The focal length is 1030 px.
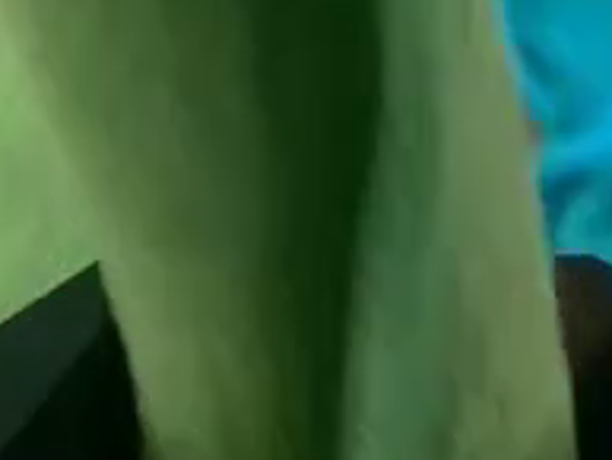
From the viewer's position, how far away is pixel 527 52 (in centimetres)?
40.1

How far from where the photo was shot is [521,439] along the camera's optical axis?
0.09 m

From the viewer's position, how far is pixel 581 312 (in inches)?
3.92

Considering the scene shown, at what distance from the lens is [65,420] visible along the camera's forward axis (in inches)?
3.06

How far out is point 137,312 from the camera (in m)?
0.09

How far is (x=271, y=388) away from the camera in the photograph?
0.09 metres

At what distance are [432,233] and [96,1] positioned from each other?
3.0 centimetres

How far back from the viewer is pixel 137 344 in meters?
0.09

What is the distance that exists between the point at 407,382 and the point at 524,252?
14 millimetres

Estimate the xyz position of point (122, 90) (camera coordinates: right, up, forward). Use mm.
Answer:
(-14, 11, 77)

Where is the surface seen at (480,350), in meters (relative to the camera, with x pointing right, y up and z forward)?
(0.013, -0.009, 0.081)

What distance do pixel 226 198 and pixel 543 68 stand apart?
0.34m

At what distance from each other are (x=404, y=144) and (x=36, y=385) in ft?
0.11

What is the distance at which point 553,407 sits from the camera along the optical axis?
0.282 feet

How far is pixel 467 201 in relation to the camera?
7.8 cm

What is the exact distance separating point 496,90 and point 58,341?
0.04 meters

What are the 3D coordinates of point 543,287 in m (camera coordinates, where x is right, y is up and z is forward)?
(0.019, -0.004, 0.084)
